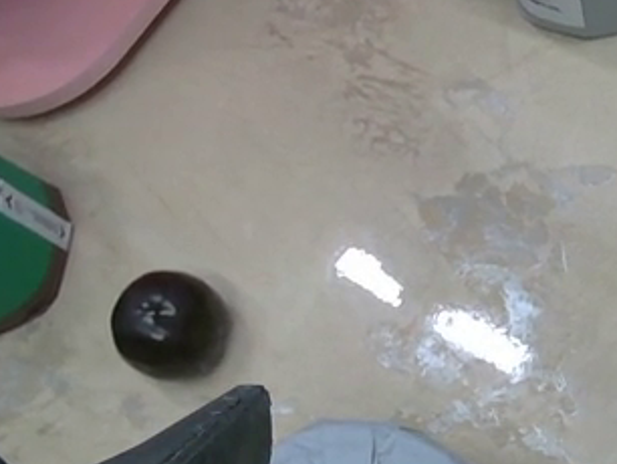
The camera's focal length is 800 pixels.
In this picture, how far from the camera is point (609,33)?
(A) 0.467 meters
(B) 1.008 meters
A
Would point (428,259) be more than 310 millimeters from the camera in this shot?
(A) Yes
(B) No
A
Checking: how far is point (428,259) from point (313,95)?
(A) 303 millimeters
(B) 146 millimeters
B
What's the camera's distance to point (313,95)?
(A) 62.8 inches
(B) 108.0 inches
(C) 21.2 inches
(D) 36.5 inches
C
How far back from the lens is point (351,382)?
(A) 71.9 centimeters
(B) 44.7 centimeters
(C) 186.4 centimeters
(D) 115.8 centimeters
B
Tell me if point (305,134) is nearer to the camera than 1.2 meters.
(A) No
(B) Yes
B
